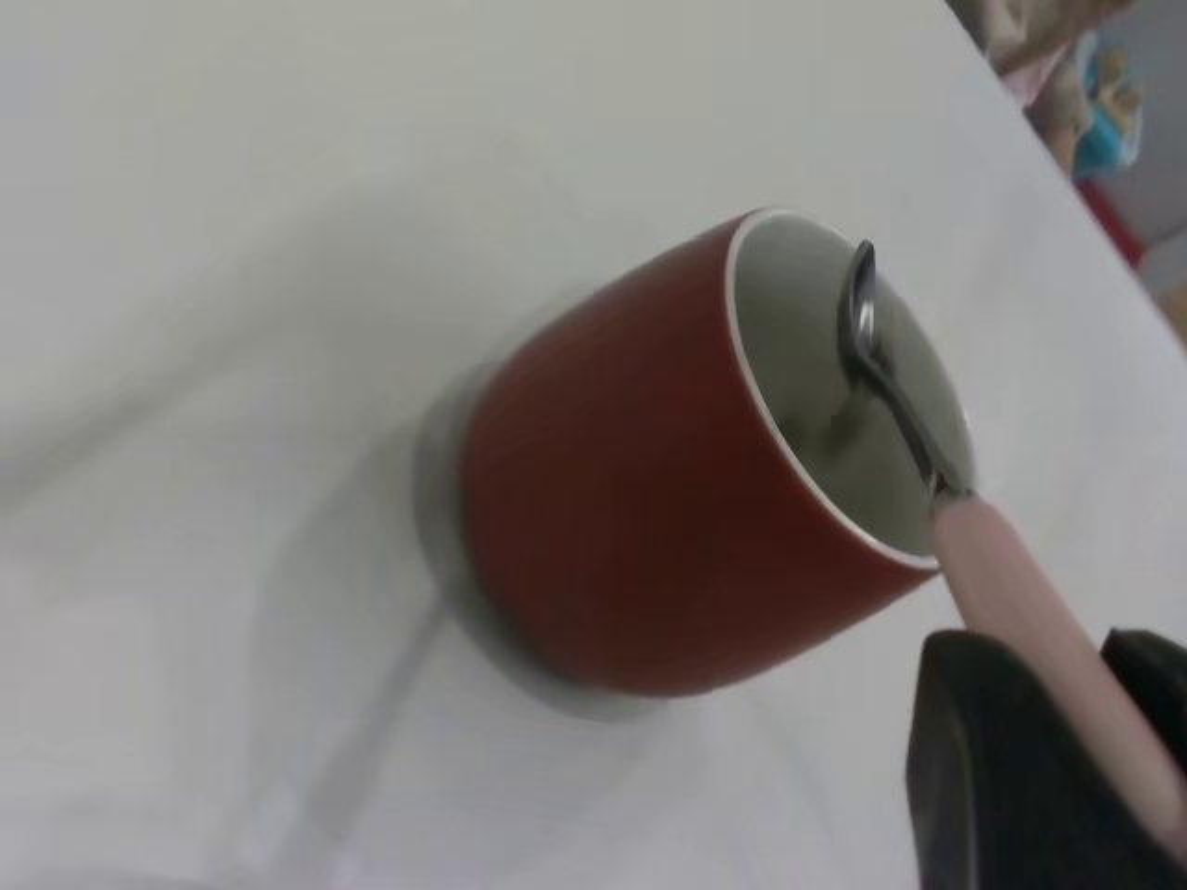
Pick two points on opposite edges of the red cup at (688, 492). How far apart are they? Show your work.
Real span: about 9.1 cm
Edges: (625, 275), (743, 677)
Span in the image = sqrt((743 - 625)^2 + (677 - 275)^2) = 419 px
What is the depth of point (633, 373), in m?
0.219
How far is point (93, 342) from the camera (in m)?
0.221
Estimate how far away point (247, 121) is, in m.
0.271
